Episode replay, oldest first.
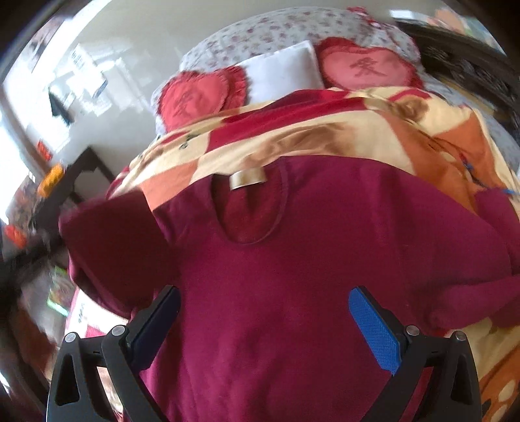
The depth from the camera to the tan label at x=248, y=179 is 23.4 cm.
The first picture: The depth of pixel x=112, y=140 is 116.4 cm.
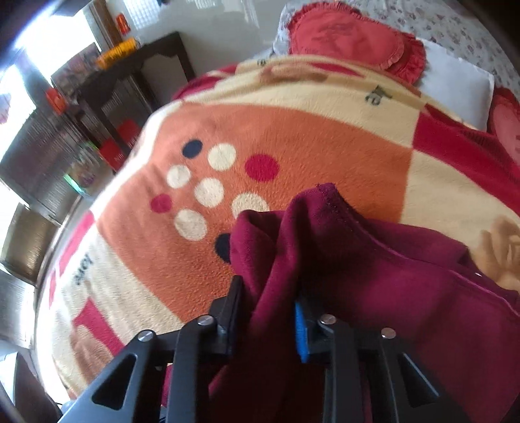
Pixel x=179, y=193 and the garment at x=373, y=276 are 20.5 cm apart.
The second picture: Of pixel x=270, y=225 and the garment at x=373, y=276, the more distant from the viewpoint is pixel x=270, y=225.
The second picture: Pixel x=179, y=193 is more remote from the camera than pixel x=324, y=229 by 10.0 cm.
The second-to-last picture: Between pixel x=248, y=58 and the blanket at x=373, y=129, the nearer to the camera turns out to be the blanket at x=373, y=129.
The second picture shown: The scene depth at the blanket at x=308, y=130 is 17.4 cm.
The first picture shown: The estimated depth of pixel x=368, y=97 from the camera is 30.5 cm.
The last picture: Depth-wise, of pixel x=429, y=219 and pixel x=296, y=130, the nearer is pixel x=429, y=219.
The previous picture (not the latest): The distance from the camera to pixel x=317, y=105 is 30.0 cm.
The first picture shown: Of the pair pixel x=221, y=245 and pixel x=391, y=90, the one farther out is pixel x=391, y=90.
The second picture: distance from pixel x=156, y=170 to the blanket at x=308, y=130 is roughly 20.0 cm
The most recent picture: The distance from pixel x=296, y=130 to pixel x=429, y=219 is 14.5 cm.
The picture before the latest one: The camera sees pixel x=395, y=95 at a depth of 32.3 cm.
